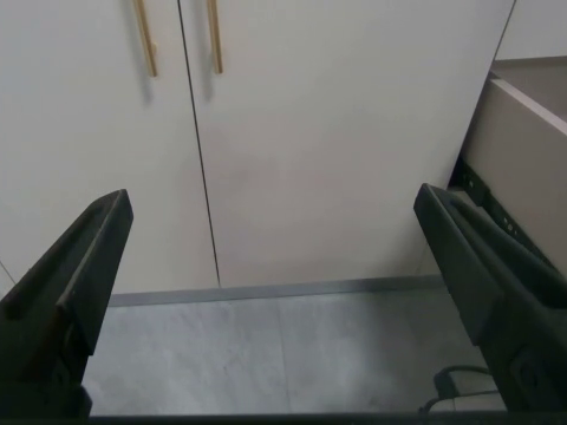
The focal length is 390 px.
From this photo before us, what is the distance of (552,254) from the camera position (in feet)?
1.649

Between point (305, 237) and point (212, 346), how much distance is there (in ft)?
1.059

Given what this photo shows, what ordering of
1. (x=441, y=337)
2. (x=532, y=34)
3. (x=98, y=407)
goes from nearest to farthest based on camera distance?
(x=532, y=34)
(x=98, y=407)
(x=441, y=337)

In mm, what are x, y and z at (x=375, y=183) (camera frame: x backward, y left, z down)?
(-656, -151, -48)

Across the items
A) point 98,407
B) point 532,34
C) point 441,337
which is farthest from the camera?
point 441,337

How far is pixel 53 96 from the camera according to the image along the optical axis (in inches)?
18.66

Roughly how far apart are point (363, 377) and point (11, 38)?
80.3 cm

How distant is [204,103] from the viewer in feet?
1.694

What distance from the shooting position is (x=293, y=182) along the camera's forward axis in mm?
629

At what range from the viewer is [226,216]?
2.159ft

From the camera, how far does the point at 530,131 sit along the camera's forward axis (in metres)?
0.517

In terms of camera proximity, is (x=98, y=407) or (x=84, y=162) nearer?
(x=84, y=162)

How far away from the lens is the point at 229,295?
0.900 m

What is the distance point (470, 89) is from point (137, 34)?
45.7cm

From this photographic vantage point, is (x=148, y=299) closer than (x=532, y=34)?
No

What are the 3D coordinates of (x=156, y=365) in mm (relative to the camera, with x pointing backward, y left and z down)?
(-766, 264, 318)

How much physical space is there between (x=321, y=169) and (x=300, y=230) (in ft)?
0.451

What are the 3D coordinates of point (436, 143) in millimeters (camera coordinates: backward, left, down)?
(-620, -236, -108)

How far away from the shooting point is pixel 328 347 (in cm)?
82.1

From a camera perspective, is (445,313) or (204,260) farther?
(445,313)

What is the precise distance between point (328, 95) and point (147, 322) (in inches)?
25.24

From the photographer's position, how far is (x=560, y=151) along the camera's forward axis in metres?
0.476

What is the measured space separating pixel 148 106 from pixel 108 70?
6.7cm
